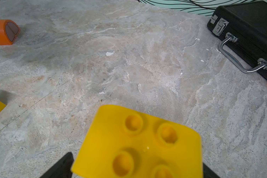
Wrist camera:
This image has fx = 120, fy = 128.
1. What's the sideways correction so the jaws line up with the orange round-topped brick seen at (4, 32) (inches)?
11.7 inches to the left.
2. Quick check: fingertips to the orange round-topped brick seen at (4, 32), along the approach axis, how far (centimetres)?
24.8 centimetres.
